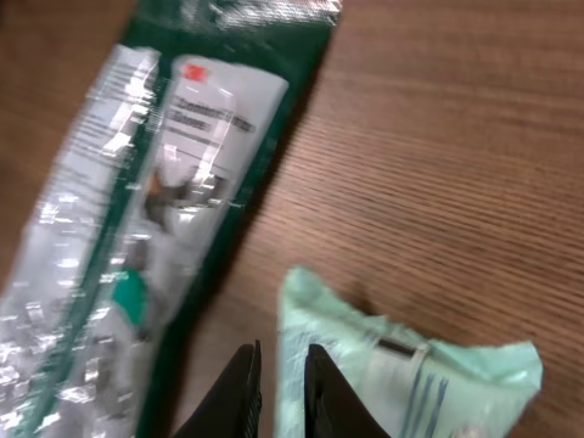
How much more depth does pixel [237, 184] have than pixel [572, 381]? Answer in centimeters. -> 5.1 cm
Estimate the camera's range to pixel [93, 363]. Answer in centimeters. -> 19.7 cm
Which of these two is further from the camera: pixel [77, 301], pixel [351, 274]? -> Pixel [77, 301]
Can you tell how far pixel [527, 284] is from the camera? Answer in centimeters. -> 13.2 cm
How far does the camera sit from pixel [319, 198]? Answer in centimeters. -> 16.9 cm
I'm wondering how far pixel [351, 274] is from pixel [93, 363]. Answer in centimeters. -> 14.0 cm
